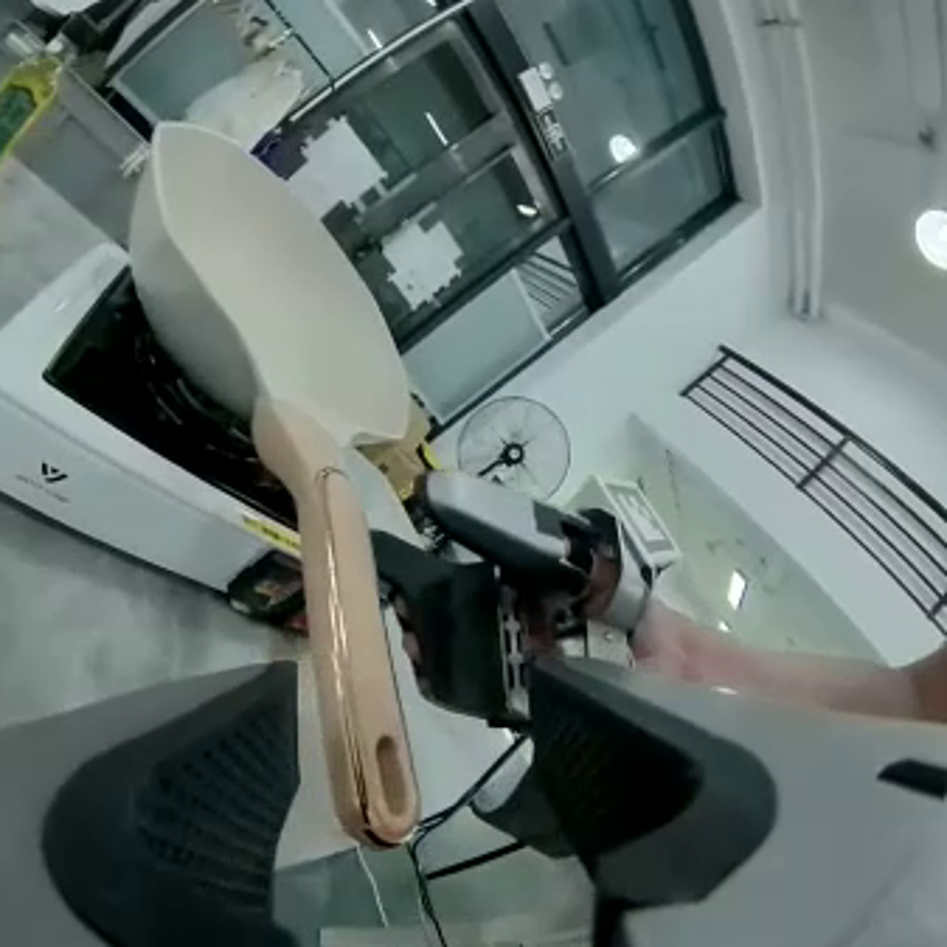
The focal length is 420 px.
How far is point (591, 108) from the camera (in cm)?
251.4
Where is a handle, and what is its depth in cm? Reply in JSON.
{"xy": [347, 653], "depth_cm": 13.2}
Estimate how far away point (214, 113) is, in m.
1.635
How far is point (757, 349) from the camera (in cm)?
355.7
